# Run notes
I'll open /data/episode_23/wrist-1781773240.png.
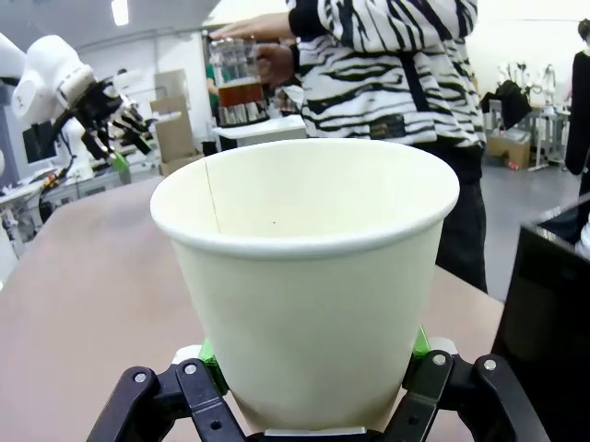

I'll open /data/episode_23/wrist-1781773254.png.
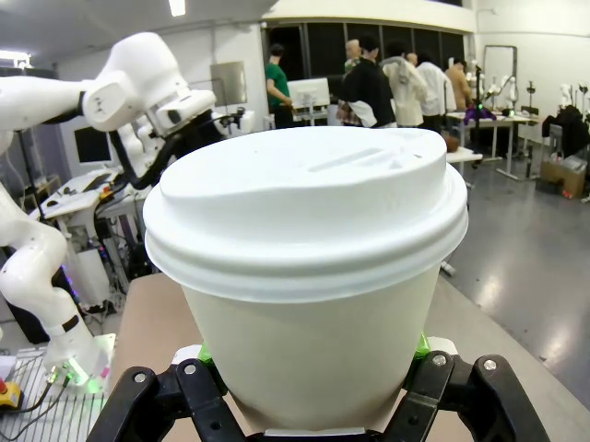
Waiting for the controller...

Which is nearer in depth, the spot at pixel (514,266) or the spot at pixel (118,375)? spot at pixel (118,375)
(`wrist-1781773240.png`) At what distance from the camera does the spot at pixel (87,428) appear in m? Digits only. 0.19
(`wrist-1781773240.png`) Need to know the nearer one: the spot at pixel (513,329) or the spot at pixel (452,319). spot at pixel (513,329)
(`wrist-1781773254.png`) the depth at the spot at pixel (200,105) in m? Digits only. 0.47
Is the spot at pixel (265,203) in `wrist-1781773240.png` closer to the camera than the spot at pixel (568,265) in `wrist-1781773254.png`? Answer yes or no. yes
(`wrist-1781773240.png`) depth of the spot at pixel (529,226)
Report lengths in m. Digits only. 0.12
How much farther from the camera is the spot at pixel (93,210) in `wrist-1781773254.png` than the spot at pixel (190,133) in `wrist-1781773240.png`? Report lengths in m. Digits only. 1.29
